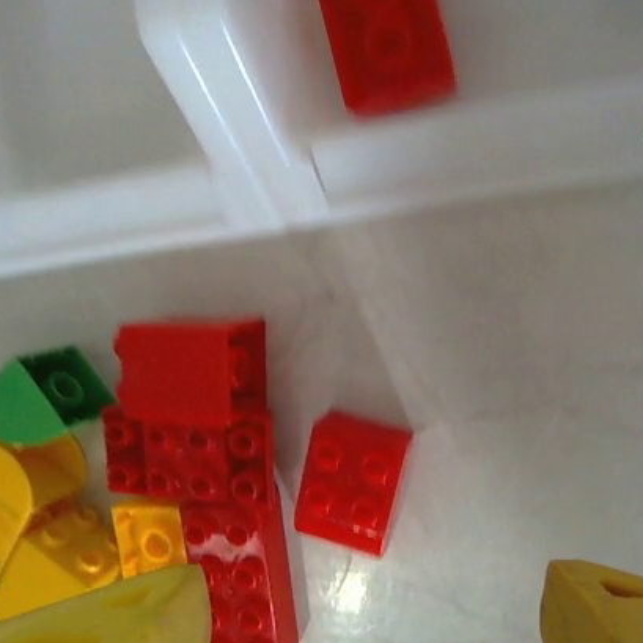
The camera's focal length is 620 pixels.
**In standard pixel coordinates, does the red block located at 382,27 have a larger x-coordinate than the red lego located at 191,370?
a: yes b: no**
a

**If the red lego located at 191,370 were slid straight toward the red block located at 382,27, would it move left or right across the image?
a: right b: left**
a

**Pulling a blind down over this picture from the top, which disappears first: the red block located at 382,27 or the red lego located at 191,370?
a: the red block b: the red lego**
a

